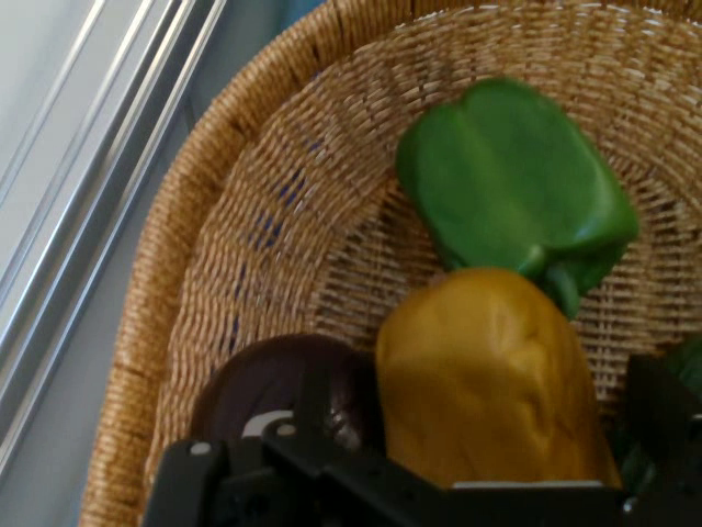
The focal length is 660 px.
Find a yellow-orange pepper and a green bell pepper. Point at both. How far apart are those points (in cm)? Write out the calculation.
Yellow-orange pepper: at (482, 363), depth ~ 17.6 cm
Green bell pepper: at (514, 187), depth ~ 22.3 cm
Offset across the image ~ 5.6 cm
Depth offset = 22.3 - 17.6 = 4.7 cm
Distance = sqrt(offset across the image**2 + depth offset**2) = sqrt(5.6**2 + 4.7**2) = 7.3 cm
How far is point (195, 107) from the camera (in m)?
0.45
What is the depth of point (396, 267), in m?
0.29
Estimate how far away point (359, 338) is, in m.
0.29
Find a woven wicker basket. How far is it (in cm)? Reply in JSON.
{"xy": [165, 253], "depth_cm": 24.1}
